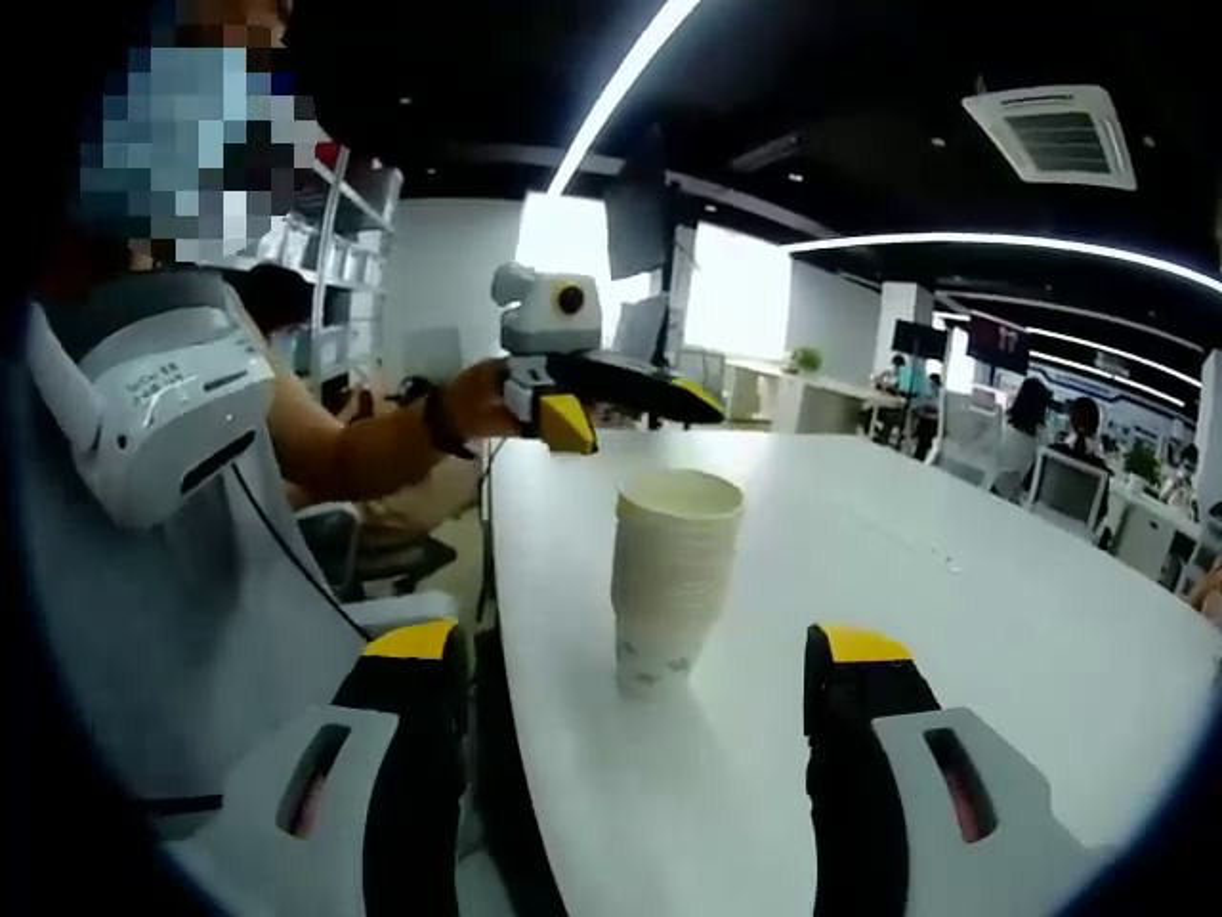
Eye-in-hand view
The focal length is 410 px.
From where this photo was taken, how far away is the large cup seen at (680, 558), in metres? 0.196 metres
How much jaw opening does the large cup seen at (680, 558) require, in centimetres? 6.5 centimetres
